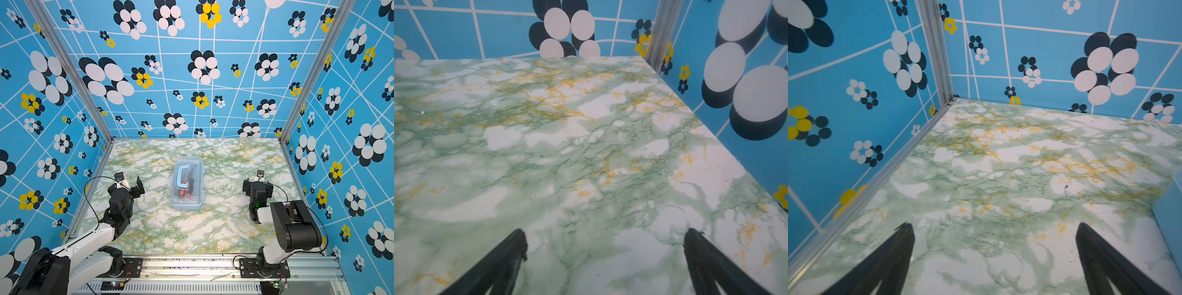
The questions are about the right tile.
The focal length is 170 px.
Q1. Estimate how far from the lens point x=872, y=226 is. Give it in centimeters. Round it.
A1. ~26 cm

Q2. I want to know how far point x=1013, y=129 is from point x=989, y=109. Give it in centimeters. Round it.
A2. ~11 cm

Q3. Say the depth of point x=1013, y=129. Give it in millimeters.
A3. ~410 mm

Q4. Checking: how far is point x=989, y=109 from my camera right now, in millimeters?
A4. ~484 mm

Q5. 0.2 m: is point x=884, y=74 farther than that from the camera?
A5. yep

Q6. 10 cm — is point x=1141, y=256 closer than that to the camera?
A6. nope

